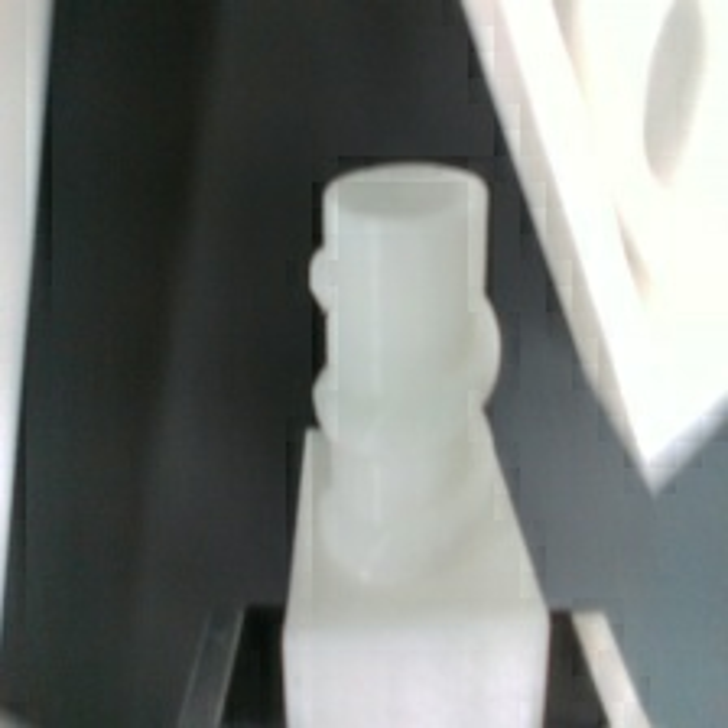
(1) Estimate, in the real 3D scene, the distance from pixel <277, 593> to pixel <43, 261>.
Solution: Looks like 0.070 meters.
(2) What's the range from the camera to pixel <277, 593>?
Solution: That's 0.132 meters.
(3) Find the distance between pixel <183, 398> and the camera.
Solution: The camera is 0.122 meters from pixel <183, 398>.
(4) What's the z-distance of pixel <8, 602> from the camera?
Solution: Estimated at 0.132 meters.
